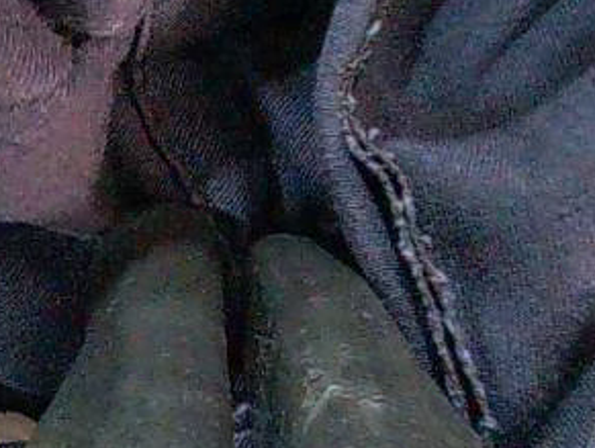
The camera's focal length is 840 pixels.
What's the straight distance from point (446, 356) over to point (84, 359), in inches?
I'd say 1.5 in.
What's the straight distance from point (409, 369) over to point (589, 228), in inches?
I'd say 1.1 in.
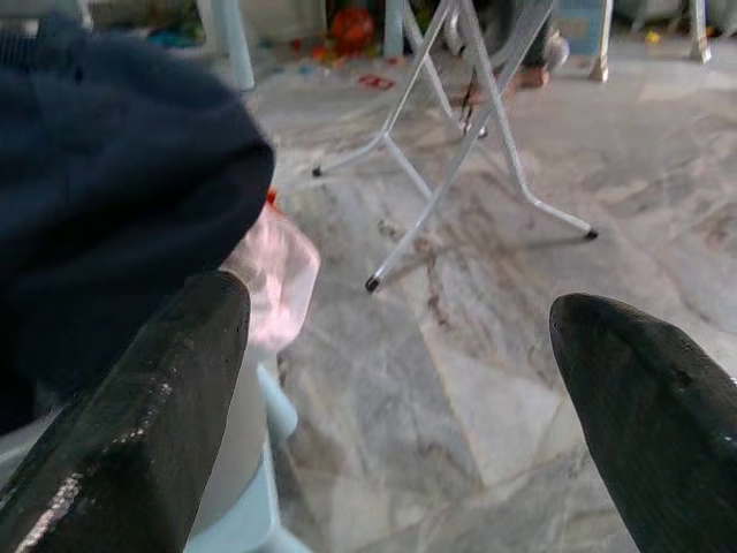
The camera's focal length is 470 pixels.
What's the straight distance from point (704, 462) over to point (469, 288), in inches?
I'd say 41.7 in.
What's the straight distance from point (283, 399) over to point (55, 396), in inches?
I'd say 25.0 in.
